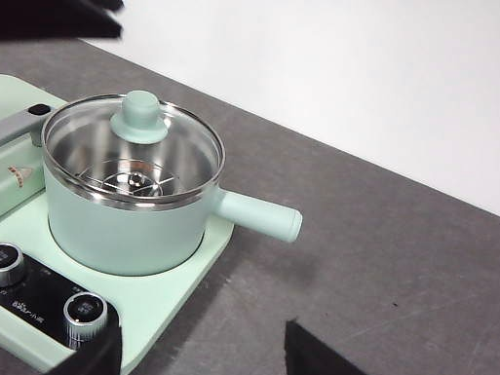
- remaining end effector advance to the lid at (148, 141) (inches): 10
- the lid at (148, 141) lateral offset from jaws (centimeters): 4 left
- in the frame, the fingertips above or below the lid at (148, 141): below
